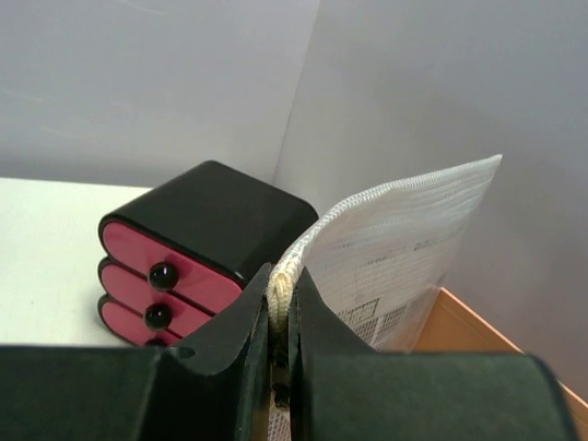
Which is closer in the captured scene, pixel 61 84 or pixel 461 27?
pixel 461 27

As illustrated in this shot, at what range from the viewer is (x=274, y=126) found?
35.43 inches

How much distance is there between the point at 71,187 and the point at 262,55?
1.401 ft

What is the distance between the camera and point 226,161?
2.992 feet

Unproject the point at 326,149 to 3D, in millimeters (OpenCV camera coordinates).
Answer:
(56, -123, 738)

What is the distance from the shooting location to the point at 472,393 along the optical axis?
3.1 centimetres

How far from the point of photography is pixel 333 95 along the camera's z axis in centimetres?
72.1

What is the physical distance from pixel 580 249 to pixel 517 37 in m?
0.204

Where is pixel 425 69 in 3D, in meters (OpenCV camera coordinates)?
(0.157, -0.180, 0.507)

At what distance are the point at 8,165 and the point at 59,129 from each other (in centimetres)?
11.7

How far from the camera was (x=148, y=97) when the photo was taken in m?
0.791

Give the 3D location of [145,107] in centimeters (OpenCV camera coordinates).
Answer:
(-27.5, -21.0, 80.0)

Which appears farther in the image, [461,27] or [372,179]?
[372,179]

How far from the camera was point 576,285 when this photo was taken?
12.84 inches

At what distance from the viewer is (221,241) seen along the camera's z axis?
454 millimetres

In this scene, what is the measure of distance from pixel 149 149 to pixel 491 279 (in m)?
0.679

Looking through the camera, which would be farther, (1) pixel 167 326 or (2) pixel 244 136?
(2) pixel 244 136

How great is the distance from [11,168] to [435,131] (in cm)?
74.5

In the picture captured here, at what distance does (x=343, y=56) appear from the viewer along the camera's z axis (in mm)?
695

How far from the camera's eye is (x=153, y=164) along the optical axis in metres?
0.869

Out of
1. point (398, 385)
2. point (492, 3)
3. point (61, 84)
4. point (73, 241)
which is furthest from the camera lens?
point (61, 84)

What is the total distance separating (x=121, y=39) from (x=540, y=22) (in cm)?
63.1

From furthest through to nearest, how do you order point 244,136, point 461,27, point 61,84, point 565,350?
point 244,136 → point 61,84 → point 461,27 → point 565,350
